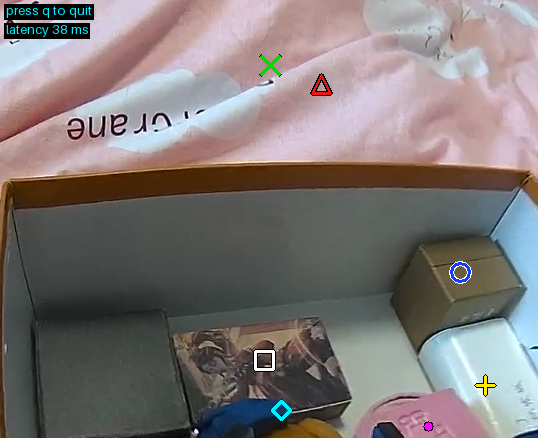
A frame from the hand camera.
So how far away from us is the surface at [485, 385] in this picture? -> Around 0.291 m
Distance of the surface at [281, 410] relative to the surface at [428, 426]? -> Around 0.072 m
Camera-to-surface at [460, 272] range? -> Around 0.312 m
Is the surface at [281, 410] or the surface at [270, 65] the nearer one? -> The surface at [281, 410]
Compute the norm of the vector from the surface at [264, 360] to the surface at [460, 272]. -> Around 0.129 m
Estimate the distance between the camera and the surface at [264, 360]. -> Around 0.285 m
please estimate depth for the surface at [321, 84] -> Around 0.462 m
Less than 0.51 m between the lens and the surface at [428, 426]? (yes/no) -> Yes
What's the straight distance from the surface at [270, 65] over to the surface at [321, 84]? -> Around 0.054 m
